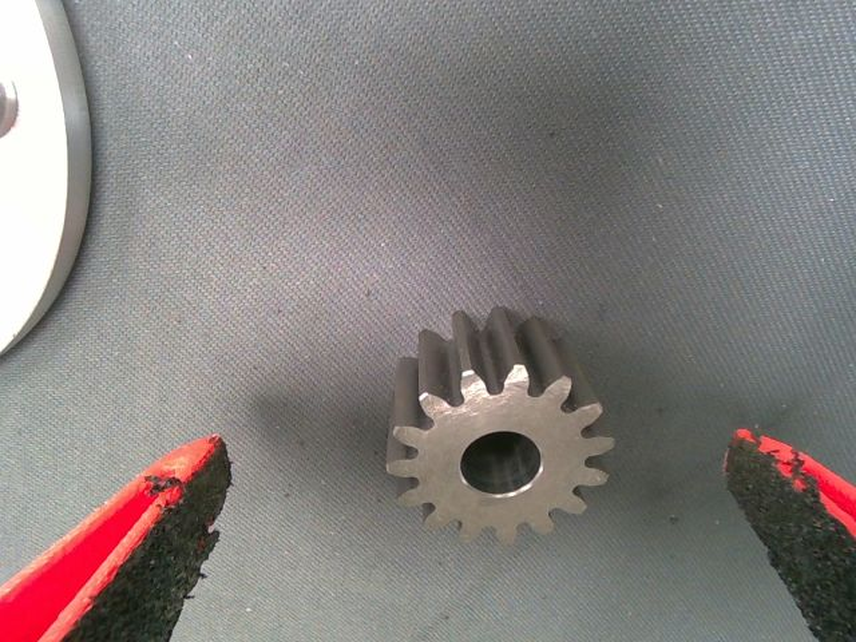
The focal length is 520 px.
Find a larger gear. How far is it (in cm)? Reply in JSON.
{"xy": [488, 448], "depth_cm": 10.8}
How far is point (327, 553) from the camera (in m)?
0.143
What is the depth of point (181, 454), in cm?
8.6
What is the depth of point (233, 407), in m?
0.121
